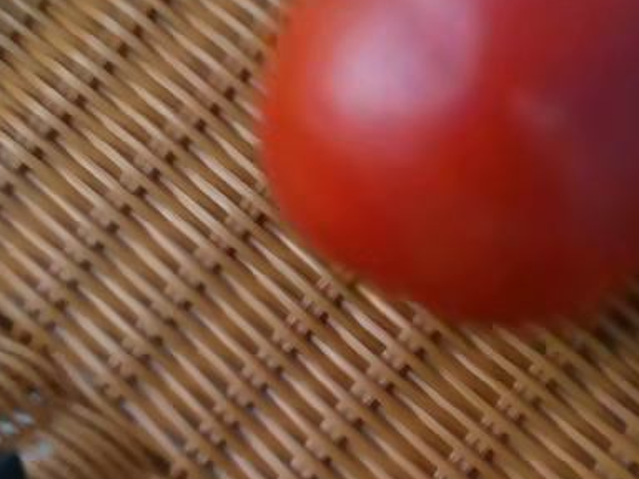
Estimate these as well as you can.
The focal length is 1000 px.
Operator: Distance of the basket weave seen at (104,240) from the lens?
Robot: about 0.236 m
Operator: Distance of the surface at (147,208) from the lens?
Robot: about 0.236 m
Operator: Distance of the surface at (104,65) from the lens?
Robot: about 0.244 m
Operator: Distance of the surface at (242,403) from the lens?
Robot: about 0.223 m
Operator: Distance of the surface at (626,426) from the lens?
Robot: about 0.206 m
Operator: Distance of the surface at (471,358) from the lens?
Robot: about 0.214 m
